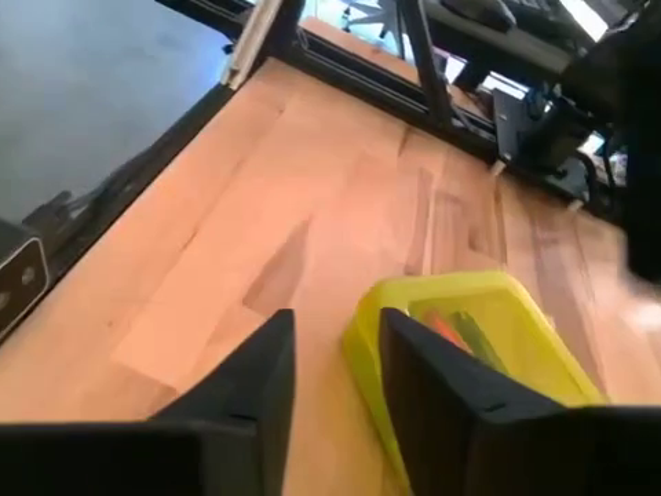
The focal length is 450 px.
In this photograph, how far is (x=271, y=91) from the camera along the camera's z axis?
49.1cm

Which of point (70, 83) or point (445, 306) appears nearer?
point (445, 306)

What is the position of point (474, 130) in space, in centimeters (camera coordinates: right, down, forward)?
(17.5, -14.4, 56.2)

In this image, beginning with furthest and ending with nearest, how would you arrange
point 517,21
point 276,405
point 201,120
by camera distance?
point 517,21 → point 201,120 → point 276,405

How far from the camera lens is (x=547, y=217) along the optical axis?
21.14 inches

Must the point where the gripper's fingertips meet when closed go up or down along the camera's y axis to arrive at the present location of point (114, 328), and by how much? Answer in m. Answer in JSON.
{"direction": "down", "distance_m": 0.028}

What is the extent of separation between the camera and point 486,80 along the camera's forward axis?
31.58 inches

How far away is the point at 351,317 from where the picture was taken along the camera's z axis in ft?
1.068

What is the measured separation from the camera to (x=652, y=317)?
480 millimetres

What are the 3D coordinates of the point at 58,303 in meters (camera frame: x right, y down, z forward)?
(-0.157, 0.032, 0.246)

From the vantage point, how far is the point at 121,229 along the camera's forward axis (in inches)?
11.64

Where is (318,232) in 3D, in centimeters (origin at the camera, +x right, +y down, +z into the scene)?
(-1.0, -1.3, 37.0)

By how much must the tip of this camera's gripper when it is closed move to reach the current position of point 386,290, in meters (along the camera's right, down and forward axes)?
(0.031, 0.007, 0.165)

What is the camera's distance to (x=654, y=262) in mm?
144

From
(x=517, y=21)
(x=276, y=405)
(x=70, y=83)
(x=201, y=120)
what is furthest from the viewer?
(x=70, y=83)

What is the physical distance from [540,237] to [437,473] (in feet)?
1.568

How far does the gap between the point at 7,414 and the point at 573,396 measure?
319mm

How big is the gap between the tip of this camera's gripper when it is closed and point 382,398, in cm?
17.7

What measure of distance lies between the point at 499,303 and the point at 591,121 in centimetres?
32.0

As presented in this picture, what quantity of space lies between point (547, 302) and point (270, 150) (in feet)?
0.961

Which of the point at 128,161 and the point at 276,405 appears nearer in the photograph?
the point at 276,405

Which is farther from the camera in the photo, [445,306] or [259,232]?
[259,232]

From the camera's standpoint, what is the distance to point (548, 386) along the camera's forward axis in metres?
0.301

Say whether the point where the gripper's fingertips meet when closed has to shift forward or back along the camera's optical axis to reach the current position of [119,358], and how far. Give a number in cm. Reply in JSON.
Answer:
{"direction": "forward", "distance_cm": 13.0}

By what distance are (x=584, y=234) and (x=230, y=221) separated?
42.4 cm

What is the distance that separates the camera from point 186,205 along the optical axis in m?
0.333

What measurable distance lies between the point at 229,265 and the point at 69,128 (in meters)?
1.477
